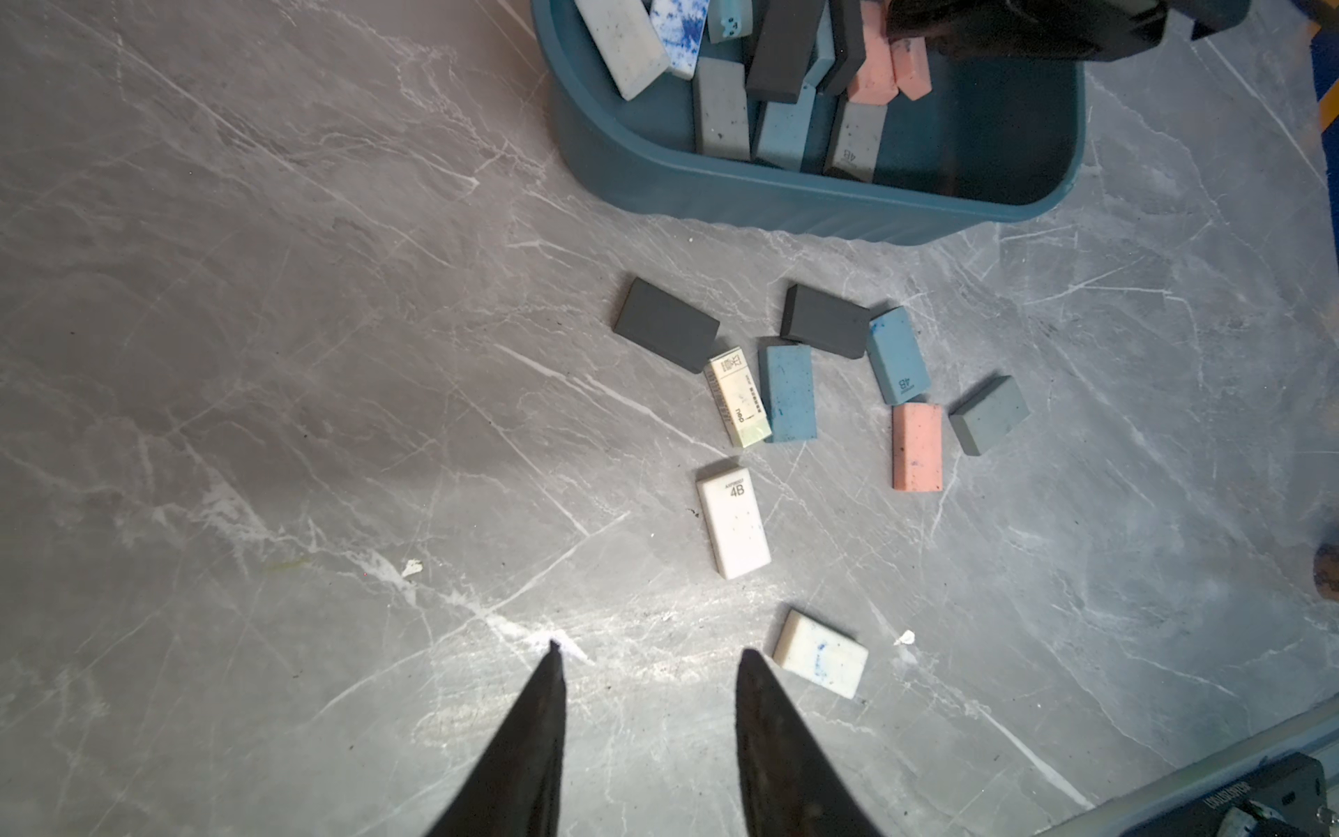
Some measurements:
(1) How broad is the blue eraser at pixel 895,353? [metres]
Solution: Roughly 0.028 metres.
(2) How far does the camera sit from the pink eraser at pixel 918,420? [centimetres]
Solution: Roughly 24.9 centimetres.
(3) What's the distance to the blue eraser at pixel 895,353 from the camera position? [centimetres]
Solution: Roughly 24.7 centimetres.
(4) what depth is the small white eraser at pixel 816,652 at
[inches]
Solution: Roughly 8.9 inches.
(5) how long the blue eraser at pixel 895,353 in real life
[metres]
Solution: Roughly 0.044 metres.
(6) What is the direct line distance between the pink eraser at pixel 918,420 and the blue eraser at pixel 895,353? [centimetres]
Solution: Roughly 3.6 centimetres.
